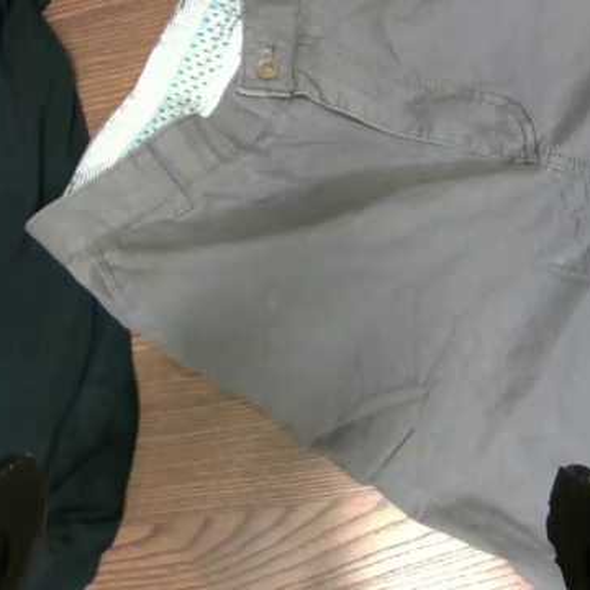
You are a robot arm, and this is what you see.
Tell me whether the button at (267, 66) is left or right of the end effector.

Left.

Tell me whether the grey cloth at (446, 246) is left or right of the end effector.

Right.

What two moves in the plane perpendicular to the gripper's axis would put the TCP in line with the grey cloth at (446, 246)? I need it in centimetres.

10.1 centimetres to the right, 5.9 centimetres down.

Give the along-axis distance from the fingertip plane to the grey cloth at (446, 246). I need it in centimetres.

27.6 centimetres.

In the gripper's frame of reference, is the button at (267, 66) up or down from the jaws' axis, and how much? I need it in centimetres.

5.3 centimetres up.

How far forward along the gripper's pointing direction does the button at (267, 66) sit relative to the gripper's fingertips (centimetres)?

33.2 centimetres.

